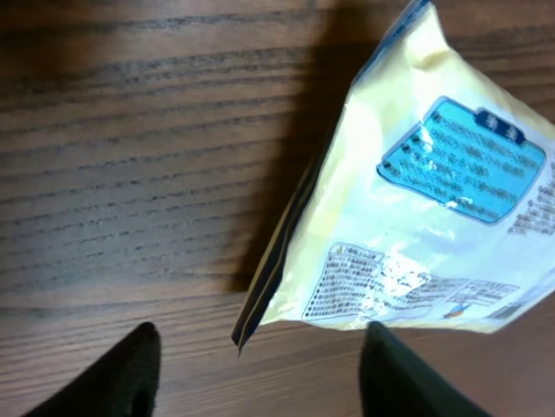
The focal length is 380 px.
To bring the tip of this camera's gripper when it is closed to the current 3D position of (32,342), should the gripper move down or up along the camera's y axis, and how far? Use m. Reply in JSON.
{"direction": "down", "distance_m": 0.019}

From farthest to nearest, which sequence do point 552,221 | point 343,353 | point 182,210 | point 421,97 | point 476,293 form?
point 343,353, point 476,293, point 552,221, point 182,210, point 421,97

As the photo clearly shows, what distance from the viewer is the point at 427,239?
0.497 feet

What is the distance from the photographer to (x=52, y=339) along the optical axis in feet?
0.470

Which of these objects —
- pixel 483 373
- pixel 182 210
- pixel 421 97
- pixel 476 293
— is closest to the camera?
pixel 421 97

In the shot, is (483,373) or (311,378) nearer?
(311,378)

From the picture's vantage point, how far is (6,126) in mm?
99

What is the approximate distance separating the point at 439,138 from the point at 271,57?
2.34 inches

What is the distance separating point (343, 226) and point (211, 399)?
0.451 ft

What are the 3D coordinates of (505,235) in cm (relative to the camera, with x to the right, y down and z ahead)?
(9.5, 1.1, 16.2)

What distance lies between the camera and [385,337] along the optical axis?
3.23 inches

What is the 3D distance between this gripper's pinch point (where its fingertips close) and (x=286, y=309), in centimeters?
5.8

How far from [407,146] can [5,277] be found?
14.1 cm

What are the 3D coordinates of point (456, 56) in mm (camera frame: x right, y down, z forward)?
(53, -45, 114)

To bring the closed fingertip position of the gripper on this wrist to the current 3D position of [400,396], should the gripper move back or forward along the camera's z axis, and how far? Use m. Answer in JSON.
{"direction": "back", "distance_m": 0.033}

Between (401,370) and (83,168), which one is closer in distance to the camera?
(401,370)

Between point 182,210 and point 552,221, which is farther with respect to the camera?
point 552,221

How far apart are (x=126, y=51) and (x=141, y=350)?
7.9cm

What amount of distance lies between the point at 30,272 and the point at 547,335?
42.9 cm

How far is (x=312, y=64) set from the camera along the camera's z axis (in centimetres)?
12.6

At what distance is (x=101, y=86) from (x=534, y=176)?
0.153 meters

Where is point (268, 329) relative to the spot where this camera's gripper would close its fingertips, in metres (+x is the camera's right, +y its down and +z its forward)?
(0.002, 0.029, 0.099)

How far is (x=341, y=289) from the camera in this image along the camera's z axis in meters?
0.157

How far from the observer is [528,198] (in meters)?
0.150

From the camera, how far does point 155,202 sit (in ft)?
0.425

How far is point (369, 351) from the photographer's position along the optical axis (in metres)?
0.077

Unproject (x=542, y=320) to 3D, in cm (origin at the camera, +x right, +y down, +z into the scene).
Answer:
(23.0, 9.7, 33.9)
